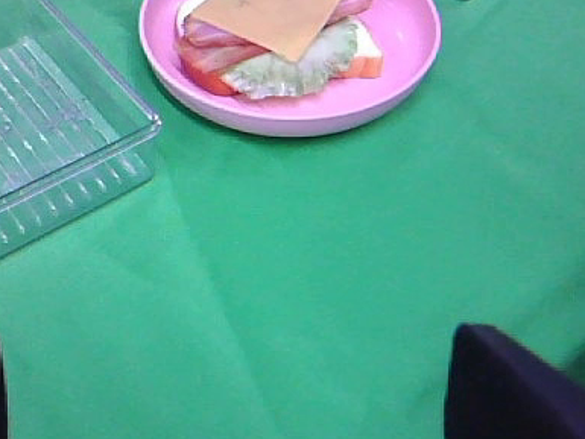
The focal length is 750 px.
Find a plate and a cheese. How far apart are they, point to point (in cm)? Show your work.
Plate: at (403, 18), depth ≈ 55.0 cm
Cheese: at (275, 8), depth ≈ 52.7 cm
Offset across the image ≈ 9.5 cm
Depth offset = 55.0 - 52.7 = 2.3 cm
Straight-line distance = sqrt(offset across the image^2 + depth offset^2) = sqrt(9.5^2 + 2.3^2) = 9.8 cm
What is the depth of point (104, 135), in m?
0.495
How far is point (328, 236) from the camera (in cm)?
44.2
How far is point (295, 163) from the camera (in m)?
0.480
